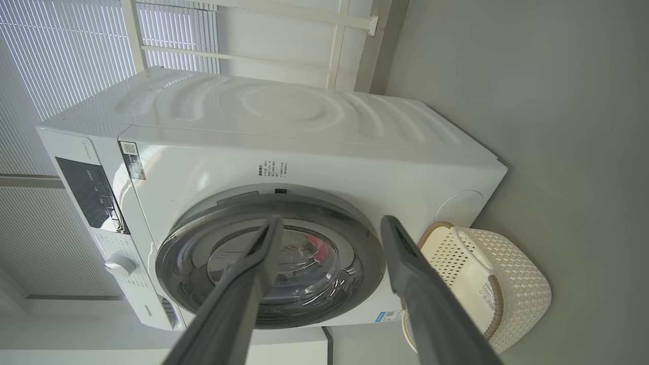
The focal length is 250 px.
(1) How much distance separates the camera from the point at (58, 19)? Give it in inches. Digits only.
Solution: 34.6
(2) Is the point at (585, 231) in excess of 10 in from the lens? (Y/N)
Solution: Y
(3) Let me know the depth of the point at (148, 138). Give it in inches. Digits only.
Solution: 14.0
